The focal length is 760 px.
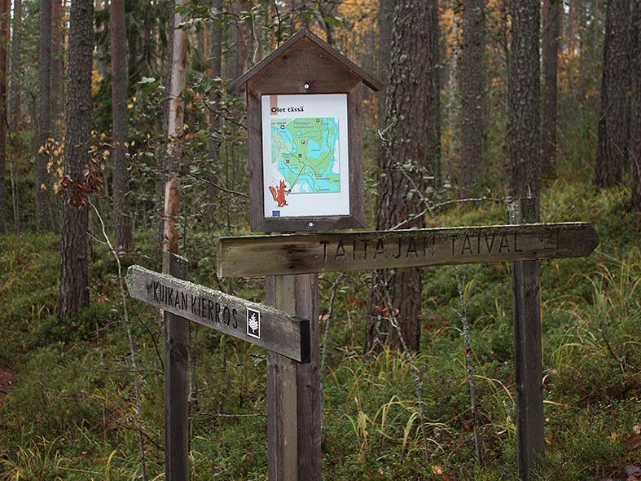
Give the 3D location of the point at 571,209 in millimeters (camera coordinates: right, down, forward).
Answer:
(3276, -410, 10101)

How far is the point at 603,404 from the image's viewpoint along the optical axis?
5443 mm

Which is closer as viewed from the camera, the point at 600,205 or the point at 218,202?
the point at 218,202

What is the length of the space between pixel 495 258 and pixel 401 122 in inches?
134

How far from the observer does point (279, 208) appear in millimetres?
3716

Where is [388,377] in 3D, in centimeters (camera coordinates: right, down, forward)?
(59, 118, 661)

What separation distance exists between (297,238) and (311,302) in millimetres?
352

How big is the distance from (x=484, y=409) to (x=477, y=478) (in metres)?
1.04

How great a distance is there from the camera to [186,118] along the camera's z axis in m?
15.9

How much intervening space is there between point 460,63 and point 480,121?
3.75 m

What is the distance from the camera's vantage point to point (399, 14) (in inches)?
290

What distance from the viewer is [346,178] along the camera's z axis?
3785 millimetres

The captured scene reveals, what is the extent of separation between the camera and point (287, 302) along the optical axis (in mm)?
3672

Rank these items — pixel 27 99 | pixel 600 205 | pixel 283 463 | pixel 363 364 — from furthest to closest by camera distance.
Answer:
pixel 27 99 → pixel 600 205 → pixel 363 364 → pixel 283 463

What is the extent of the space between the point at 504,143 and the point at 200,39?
2108 cm

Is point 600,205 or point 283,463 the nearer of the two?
point 283,463

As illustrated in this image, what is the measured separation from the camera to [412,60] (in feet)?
24.1

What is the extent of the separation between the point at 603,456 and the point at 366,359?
2967mm

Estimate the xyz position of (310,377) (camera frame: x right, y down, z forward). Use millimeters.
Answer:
(-49, 687, 3817)

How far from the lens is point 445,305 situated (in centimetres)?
915

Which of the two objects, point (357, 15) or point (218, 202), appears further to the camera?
point (357, 15)

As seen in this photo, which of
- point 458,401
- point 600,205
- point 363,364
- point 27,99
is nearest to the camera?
point 458,401

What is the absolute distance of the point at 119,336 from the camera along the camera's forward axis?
35.2 feet
